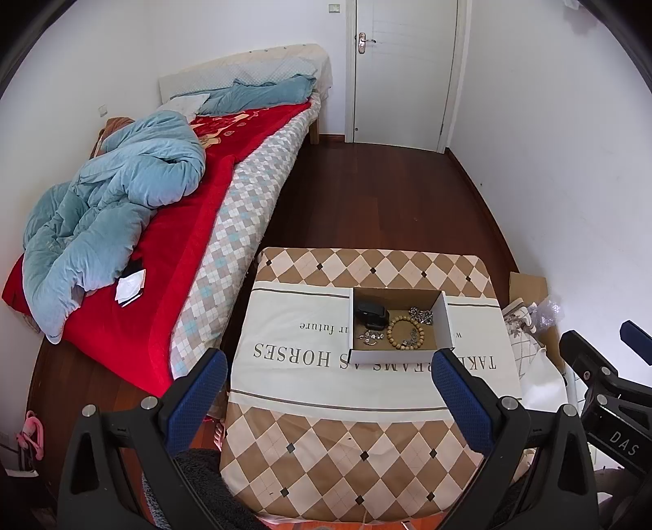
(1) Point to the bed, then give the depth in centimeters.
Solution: (171,228), 59.6cm
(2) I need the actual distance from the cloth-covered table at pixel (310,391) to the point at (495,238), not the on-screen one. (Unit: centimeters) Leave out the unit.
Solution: 143.5
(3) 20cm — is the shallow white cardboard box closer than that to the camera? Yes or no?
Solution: no
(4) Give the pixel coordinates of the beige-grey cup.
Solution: not in the image
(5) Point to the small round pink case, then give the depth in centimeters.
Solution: no small round pink case visible
